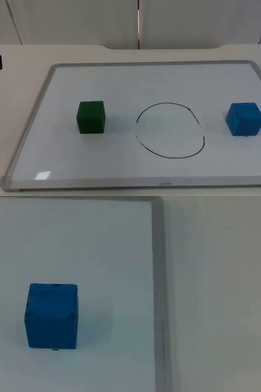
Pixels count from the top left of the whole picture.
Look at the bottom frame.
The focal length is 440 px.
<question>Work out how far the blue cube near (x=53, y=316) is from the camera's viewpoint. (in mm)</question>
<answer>Estimated at 426 mm.</answer>
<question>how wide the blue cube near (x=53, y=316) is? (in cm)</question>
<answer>I'd say 5.2 cm.</answer>
